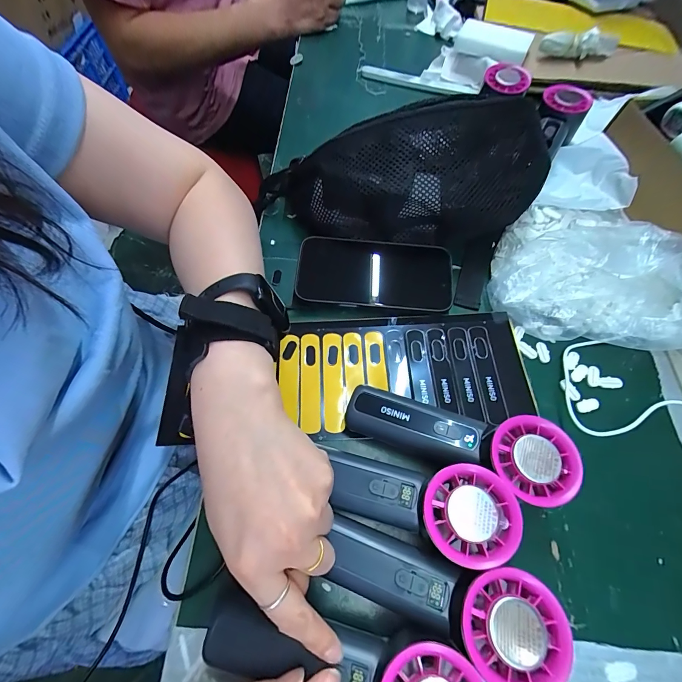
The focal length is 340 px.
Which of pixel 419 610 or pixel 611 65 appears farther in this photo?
pixel 611 65

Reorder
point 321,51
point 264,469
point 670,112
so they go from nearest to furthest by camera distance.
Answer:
1. point 264,469
2. point 670,112
3. point 321,51

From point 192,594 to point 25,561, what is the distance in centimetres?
9.8

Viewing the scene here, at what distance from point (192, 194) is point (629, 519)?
414 millimetres

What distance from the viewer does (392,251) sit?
0.393 metres

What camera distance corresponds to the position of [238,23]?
2.067ft

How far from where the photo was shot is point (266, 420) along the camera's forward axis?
194mm

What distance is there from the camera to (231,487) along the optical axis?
0.582 ft

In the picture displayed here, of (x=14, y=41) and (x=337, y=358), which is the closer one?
(x=14, y=41)

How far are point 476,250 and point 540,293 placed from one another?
8.8 centimetres

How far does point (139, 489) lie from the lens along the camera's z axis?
11.88 inches

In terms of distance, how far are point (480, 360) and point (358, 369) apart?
111mm

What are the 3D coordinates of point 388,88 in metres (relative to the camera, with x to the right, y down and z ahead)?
(0.071, -0.380, 0.517)

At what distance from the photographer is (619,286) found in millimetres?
302

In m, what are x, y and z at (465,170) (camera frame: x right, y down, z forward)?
(0.132, -0.181, 0.365)

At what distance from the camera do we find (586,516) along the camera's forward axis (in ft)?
0.857

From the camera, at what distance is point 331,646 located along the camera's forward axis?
0.185m

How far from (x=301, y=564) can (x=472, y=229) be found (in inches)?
12.69

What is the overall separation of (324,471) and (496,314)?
0.773ft

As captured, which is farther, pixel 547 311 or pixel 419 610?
pixel 547 311

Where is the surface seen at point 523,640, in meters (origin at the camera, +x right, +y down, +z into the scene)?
(0.098, 0.161, 0.185)

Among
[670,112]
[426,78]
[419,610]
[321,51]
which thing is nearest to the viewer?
[419,610]

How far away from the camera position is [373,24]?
1.977ft
